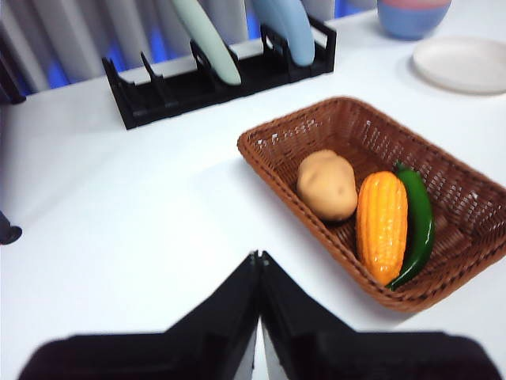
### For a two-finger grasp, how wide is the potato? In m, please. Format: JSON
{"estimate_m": 0.064}

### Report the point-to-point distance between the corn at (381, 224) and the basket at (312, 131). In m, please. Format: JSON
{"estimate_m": 0.199}

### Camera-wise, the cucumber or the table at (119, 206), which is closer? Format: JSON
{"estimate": "cucumber"}

